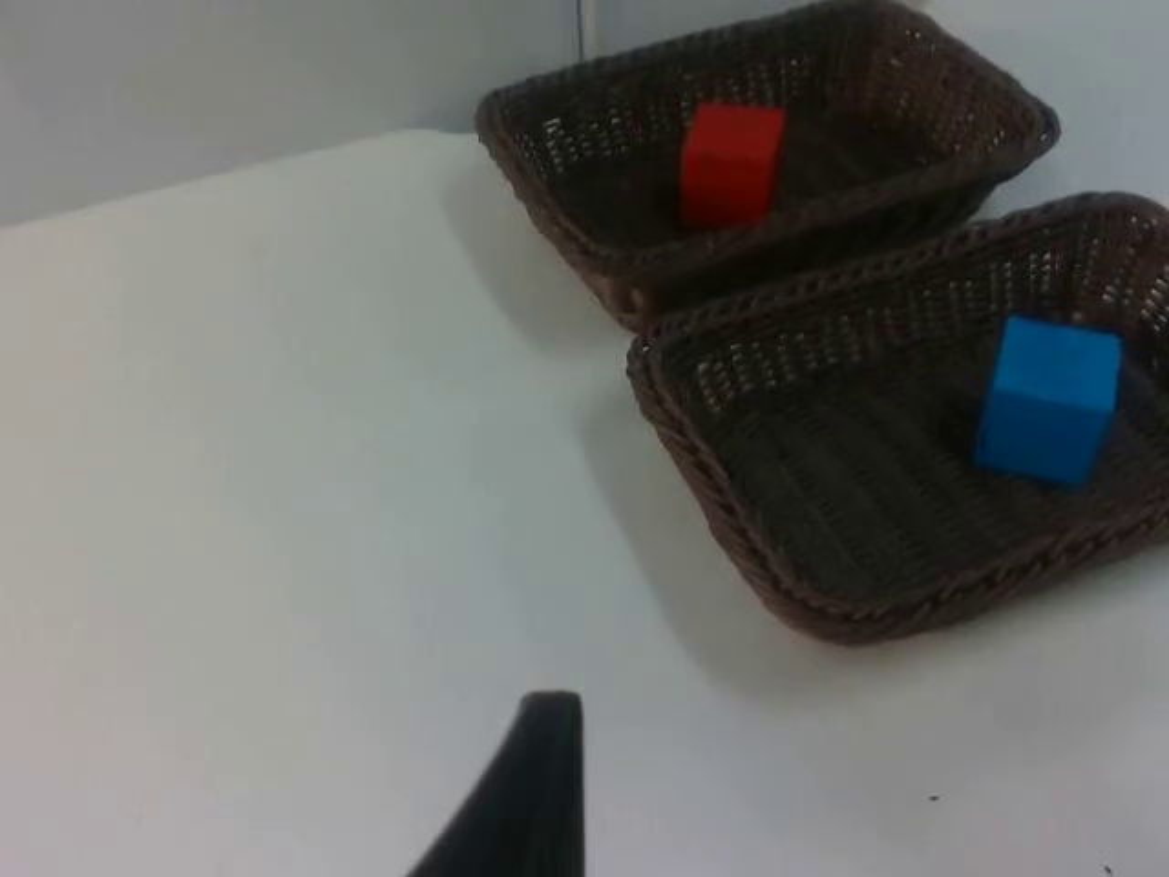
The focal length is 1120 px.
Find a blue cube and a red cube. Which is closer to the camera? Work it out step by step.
Blue cube: at (1049, 410), depth ~ 48.4 cm
Red cube: at (733, 147), depth ~ 60.8 cm
Comparison: 48.4 < 60.8
Closer to the camera: blue cube
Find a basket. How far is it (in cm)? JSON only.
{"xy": [813, 402], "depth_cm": 55.5}
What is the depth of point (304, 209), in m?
0.706
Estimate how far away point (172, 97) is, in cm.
68.6
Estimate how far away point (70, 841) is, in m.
0.429
